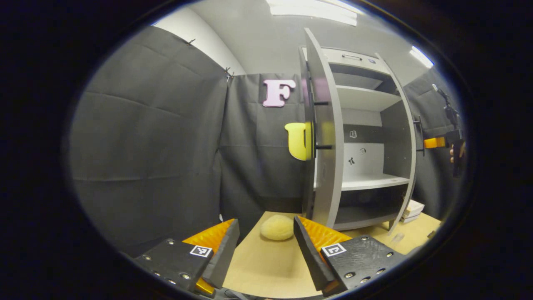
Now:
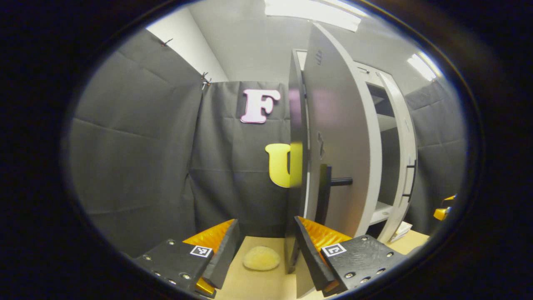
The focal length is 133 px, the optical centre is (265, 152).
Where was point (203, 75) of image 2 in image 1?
[226, 69]
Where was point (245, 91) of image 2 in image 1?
[264, 81]
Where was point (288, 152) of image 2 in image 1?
[304, 130]
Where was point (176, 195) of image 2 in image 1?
[206, 167]
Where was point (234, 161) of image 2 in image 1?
[258, 138]
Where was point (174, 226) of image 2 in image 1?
[200, 195]
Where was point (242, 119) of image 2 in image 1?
[264, 104]
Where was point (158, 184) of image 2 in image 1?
[191, 155]
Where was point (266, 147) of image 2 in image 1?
[285, 126]
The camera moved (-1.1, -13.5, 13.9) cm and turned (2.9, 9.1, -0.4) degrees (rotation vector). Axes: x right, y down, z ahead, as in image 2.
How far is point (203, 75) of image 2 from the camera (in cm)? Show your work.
In image 1: (226, 69)
Lens distortion: too large to triangulate
Estimated depth: about 88.4 cm
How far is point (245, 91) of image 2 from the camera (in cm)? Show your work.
In image 1: (264, 81)
Lens distortion: too large to triangulate
Estimated depth: about 93.6 cm
